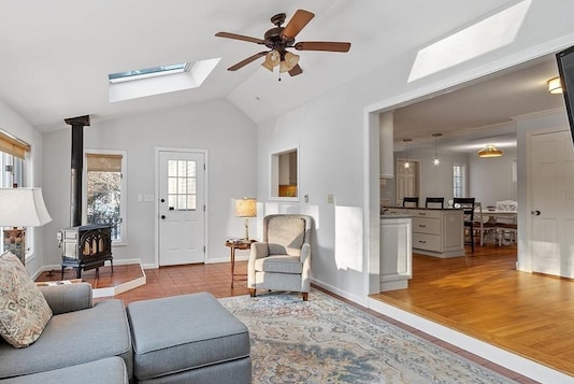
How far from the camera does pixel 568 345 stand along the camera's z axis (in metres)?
2.79

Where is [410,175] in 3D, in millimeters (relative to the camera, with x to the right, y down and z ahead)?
(3425, -455, 10256)

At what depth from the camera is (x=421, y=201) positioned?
33.7 feet

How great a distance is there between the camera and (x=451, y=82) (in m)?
3.04

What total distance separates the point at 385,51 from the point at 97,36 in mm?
2586

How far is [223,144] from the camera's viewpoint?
6434 millimetres

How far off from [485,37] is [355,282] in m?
2.70

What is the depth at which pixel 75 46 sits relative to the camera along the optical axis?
2.61m

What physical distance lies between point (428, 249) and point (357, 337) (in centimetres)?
424

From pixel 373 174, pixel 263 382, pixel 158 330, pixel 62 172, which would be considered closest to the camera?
pixel 158 330

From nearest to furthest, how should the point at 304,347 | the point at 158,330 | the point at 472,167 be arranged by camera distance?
the point at 158,330
the point at 304,347
the point at 472,167

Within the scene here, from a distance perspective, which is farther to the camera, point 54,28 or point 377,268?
point 377,268

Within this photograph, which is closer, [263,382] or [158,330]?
[158,330]

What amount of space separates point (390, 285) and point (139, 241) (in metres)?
3.94

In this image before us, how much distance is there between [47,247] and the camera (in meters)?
5.24

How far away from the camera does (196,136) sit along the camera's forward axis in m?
6.19

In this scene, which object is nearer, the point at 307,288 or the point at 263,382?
the point at 263,382

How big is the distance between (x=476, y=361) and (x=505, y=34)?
2.37 m

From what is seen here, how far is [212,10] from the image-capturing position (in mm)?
2700

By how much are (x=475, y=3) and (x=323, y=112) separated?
2.22 m

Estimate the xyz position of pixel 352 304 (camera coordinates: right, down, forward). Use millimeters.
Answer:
(713, 1250, 4038)

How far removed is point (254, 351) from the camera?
9.19ft

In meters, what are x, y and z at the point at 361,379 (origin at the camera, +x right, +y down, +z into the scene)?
(0.49, 1.24, 2.42)
